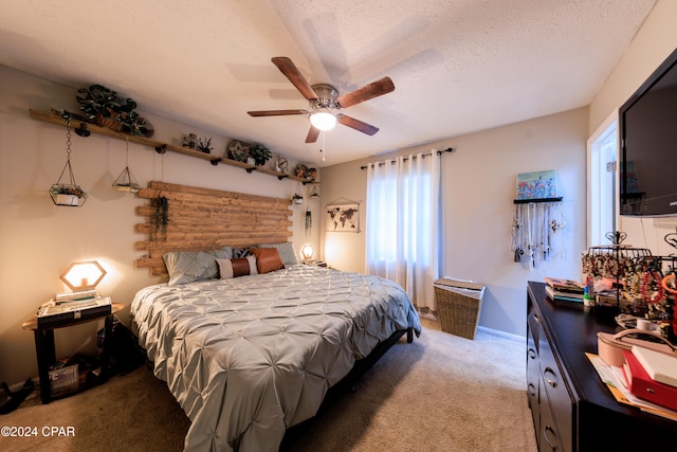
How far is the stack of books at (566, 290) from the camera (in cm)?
145.7
